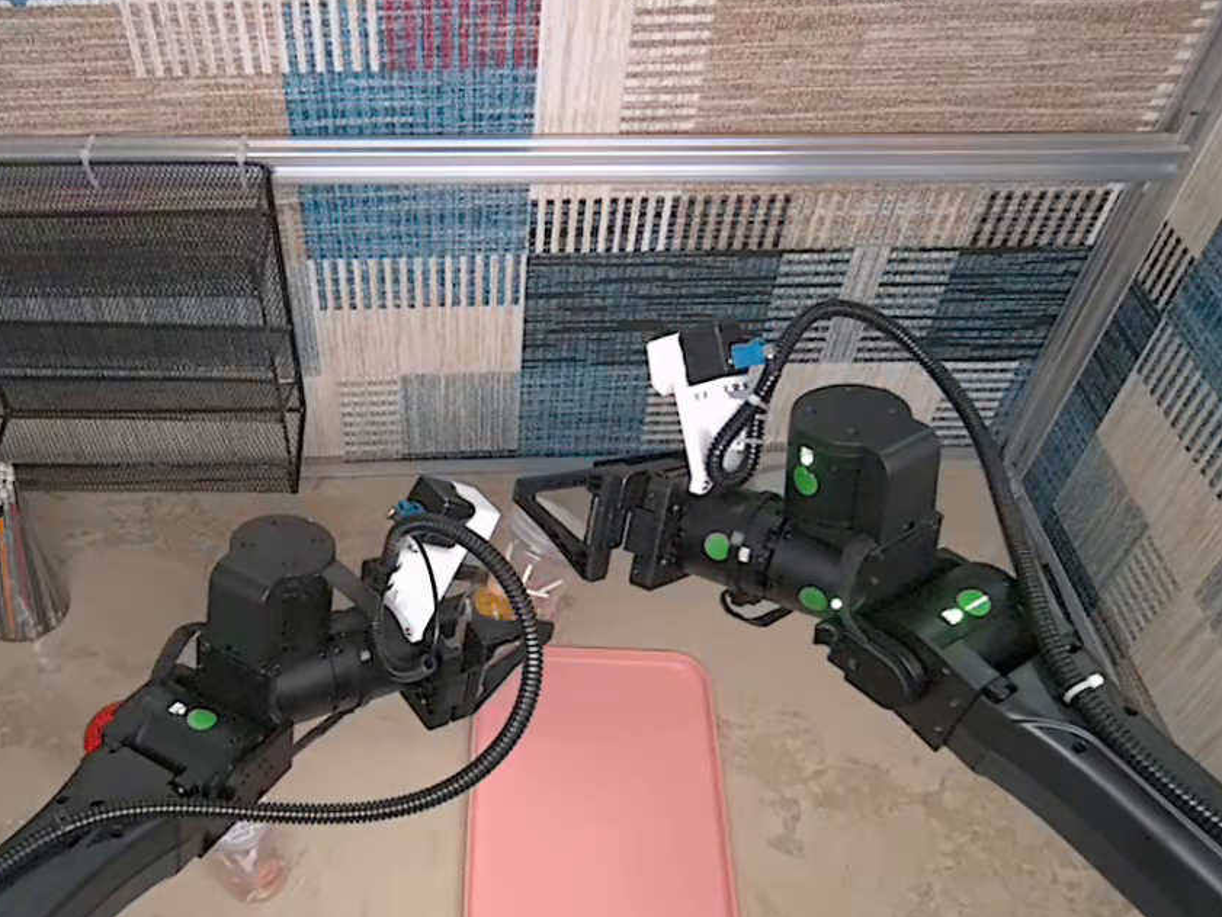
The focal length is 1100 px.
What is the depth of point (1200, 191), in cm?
96.6
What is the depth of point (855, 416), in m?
0.538
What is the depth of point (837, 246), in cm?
107.8
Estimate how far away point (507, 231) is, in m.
1.056
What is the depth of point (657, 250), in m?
1.079
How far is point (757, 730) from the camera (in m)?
1.023
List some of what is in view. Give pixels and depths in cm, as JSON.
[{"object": "cup of coloured pencils", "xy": [25, 592], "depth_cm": 104.7}, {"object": "black wire shelf rack", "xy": [74, 324], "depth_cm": 111.8}]
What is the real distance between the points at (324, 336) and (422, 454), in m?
0.193
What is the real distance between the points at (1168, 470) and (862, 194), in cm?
38.1
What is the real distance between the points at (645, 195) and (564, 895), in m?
0.636
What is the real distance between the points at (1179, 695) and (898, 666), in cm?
67.3
